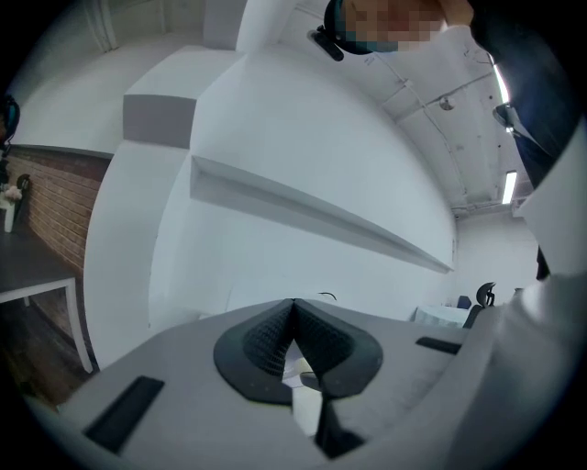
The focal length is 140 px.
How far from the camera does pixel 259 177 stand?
58.1 cm

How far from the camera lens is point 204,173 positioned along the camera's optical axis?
620 millimetres

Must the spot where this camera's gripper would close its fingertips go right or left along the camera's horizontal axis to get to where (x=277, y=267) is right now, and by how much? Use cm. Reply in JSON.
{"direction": "left", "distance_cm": 9.4}

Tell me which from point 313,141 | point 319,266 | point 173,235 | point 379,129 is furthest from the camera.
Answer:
point 379,129

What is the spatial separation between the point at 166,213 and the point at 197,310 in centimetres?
48.4

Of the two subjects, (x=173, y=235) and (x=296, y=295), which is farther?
(x=296, y=295)

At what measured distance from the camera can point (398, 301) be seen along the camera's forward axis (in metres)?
1.177

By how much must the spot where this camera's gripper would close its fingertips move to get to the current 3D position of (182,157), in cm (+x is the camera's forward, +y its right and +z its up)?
(31.1, -44.4, 35.2)

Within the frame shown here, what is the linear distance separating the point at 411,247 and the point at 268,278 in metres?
1.415

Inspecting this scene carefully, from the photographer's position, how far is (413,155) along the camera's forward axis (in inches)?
50.10

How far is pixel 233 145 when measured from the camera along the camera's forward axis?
0.513 m

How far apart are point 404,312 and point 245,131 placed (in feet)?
7.267

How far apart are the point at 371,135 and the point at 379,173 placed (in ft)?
1.247

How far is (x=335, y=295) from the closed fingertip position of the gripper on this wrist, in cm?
87.8

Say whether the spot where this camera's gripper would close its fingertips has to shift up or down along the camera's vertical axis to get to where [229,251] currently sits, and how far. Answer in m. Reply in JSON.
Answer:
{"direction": "down", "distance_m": 0.042}

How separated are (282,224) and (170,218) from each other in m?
0.535

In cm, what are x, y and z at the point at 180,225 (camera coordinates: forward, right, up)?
(54.7, -53.3, 3.5)

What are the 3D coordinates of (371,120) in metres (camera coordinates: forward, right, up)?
(0.961, 0.713, 1.030)

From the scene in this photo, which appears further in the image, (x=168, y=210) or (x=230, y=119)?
(x=230, y=119)

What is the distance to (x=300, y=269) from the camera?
2.568ft

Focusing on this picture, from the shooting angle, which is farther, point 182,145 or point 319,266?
point 319,266

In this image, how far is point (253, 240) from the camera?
699 mm

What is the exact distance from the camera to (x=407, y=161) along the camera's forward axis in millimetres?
1158

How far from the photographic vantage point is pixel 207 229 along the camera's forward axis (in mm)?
616

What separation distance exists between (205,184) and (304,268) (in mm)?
710

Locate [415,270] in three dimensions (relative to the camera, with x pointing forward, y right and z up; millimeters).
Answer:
(1353, 1505, -465)

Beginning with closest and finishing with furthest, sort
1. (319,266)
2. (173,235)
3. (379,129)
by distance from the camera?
(173,235), (319,266), (379,129)
